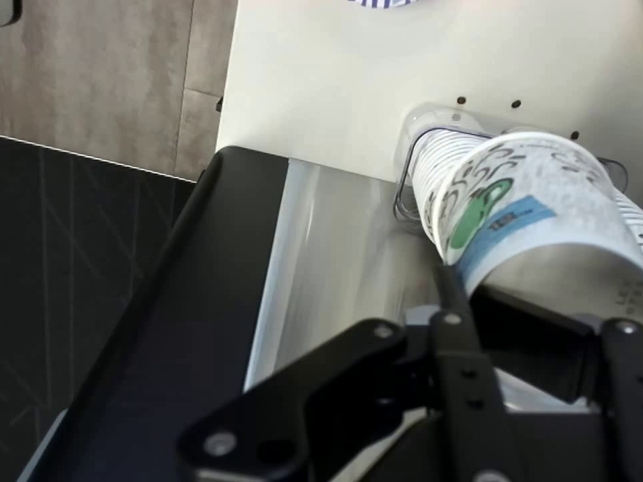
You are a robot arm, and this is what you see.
Give me the depth of the spot at <482, 25>.
approximately 48.2 cm
How far does the camera sit from the spot at <364, 129>?
approximately 54.1 cm
Are the camera and the spot at <356, 114> separated by more than 100 cm?
no
how far away is the held cup at <536, 181> from the camera in this shot
approximately 17.7 cm
Depth-wise, how much farther is the spot at <260, 183> than the spot at <529, 199>?
approximately 32.3 cm
Could you figure out which of the spot at <37, 90> and the spot at <136, 264> is farther away?
the spot at <136, 264>
